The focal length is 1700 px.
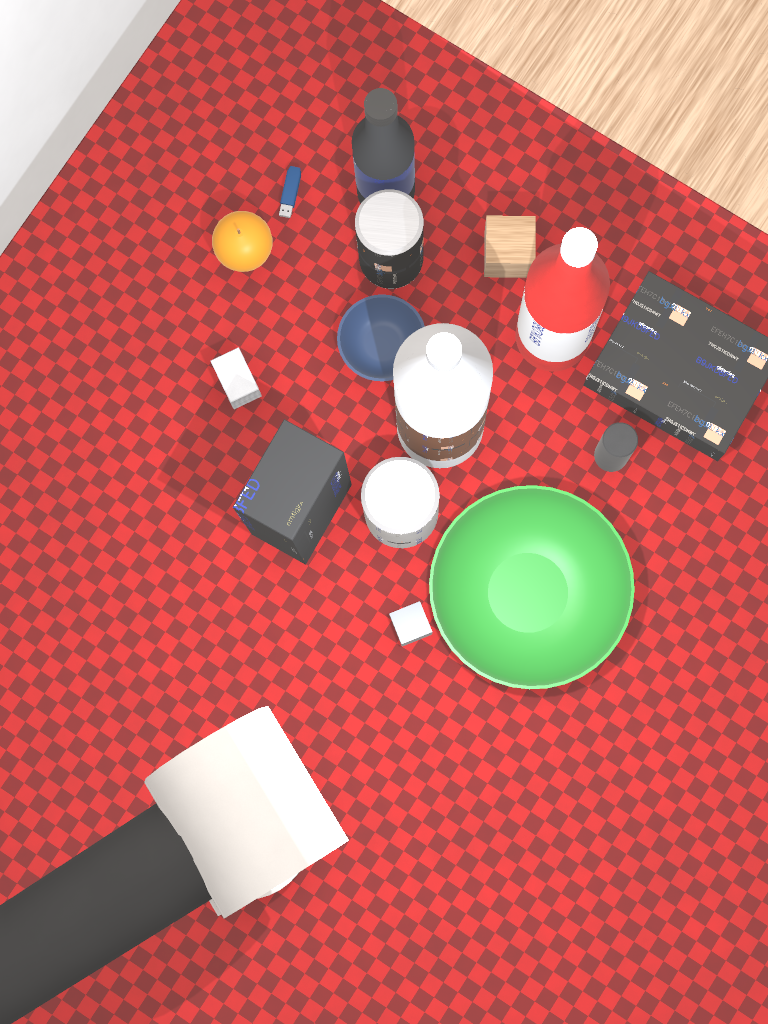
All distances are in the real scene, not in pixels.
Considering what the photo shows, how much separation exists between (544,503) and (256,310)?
1.173 ft

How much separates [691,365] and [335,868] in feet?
1.99

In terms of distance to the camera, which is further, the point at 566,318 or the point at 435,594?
the point at 435,594

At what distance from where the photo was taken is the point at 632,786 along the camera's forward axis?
5.462 feet

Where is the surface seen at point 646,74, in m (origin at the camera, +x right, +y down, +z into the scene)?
(0.415, -0.691, 2.687)

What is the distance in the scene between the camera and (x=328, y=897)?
1.66 meters

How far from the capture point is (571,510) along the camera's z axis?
1.67m

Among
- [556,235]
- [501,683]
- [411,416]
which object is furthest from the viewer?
[556,235]

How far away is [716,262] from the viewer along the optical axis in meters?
1.74

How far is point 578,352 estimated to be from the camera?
5.502 feet

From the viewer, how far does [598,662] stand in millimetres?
1623

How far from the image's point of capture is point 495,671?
5.414 feet

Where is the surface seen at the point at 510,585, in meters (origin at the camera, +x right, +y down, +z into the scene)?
(0.126, 0.073, 1.694)

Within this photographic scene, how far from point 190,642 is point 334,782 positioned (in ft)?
0.65

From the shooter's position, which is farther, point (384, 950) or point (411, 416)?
point (384, 950)

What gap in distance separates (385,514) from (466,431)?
4.43 inches

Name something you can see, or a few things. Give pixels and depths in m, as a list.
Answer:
- bowl [376, 334]: 1.736 m

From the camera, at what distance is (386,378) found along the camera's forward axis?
1.71 metres
